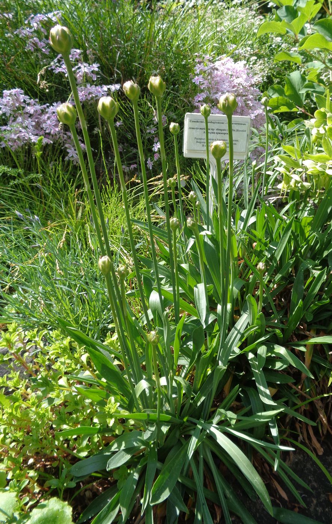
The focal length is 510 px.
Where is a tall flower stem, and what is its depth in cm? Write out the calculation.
Location: (107, 277)
Edges: (73, 124), (139, 410)
Apparent size = √((139 - 73)² + (410 - 124)²) = 294 px
Real size ≈ 37.9 cm
Depth = focal length · real size / apparent size = 510 · 37.9 / 294 = 65.7 cm
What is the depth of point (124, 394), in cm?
80.6
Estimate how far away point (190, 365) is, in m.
0.845
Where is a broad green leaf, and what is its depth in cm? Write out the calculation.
Location: (242, 465)
Edges: (207, 424), (271, 514)
Apparent size = √((271 - 207)² + (514 - 424)²) = 110 px
Real size ≈ 15.6 cm
Depth = focal length · real size / apparent size = 510 · 15.6 / 110 = 72.3 cm
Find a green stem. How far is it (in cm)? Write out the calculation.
Location: (92, 171)
Edges: (67, 54), (119, 304)
Apparent size = √((119 - 67)² + (304 - 54)²) = 255 px
Real size ≈ 29.8 cm
Depth = focal length · real size / apparent size = 510 · 29.8 / 255 = 59.6 cm
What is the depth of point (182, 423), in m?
0.814
